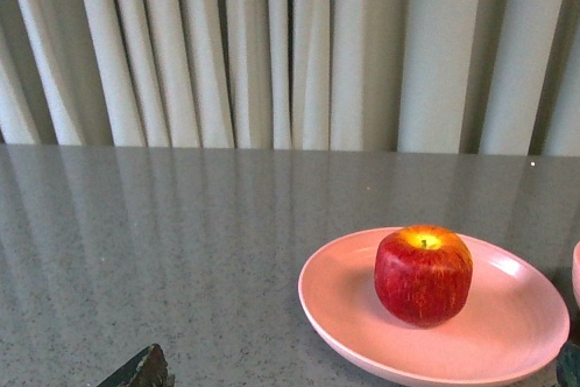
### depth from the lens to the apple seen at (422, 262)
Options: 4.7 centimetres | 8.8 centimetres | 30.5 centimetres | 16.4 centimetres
30.5 centimetres

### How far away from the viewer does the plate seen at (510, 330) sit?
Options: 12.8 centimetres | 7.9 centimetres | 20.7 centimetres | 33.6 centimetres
33.6 centimetres

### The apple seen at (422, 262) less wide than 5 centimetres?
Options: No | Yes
No

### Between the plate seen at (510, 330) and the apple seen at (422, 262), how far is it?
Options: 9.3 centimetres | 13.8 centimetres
9.3 centimetres

